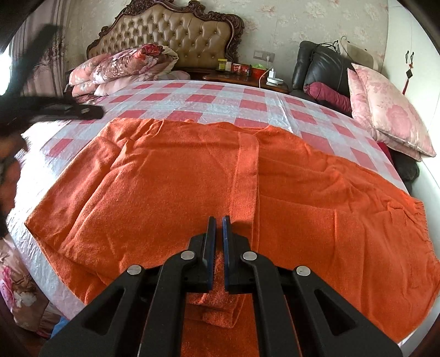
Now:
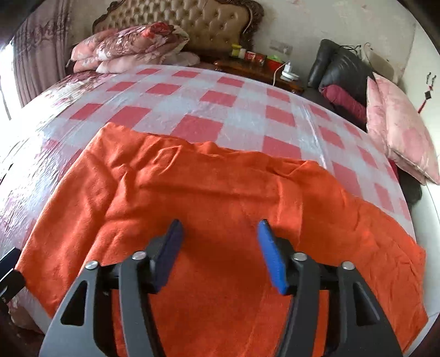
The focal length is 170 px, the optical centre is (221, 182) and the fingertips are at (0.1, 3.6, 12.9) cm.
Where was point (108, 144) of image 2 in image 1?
[114, 129]
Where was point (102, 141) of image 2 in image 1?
[110, 128]
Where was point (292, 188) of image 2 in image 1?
[249, 137]
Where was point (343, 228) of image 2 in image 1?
[308, 169]
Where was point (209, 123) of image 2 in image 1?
[191, 114]
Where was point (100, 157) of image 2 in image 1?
[108, 138]
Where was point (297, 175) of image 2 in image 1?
[260, 135]
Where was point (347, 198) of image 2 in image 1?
[311, 149]
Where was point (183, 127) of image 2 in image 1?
[171, 118]
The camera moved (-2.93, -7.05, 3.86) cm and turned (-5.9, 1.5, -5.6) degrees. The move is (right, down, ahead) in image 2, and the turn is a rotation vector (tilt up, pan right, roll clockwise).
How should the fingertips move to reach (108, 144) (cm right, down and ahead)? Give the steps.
Match in image 1: (114, 129)
Lens distortion: too large to triangulate
Estimated depth ≈ 14.4 cm
Right of the camera ≈ -11.7 cm
Down from the camera ≈ -3.9 cm
Offset = (right, down, depth) − fingertips = (-11.7, -3.9, 14.4) − (0.1, 3.6, 12.9) = (-11.8, -7.5, 1.5) cm
Between the fingers? no
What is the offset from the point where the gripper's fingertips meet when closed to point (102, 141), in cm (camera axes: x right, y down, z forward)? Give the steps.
Match in image 1: (110, 128)
Lens distortion: too large to triangulate
Estimated depth ≈ 14.5 cm
Right of the camera ≈ -12.6 cm
Down from the camera ≈ -4.3 cm
Offset = (right, down, depth) − fingertips = (-12.6, -4.3, 14.5) − (0.1, 3.6, 12.9) = (-12.7, -7.9, 1.6) cm
Between the fingers? no
